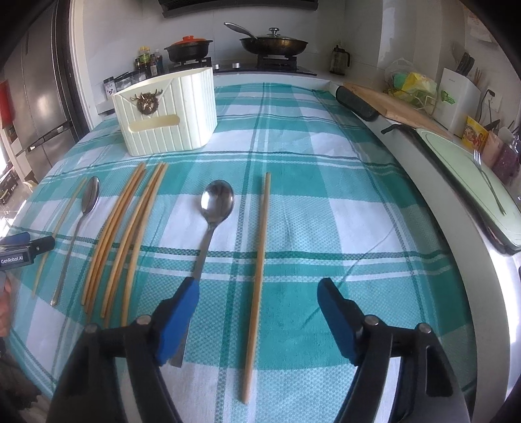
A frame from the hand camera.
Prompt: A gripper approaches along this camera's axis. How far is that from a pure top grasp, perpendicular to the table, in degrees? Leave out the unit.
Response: 43

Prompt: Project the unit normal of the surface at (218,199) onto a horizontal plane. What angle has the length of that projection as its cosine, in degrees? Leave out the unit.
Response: 53

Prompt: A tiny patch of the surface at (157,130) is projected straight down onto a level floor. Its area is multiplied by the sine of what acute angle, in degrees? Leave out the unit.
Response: 2

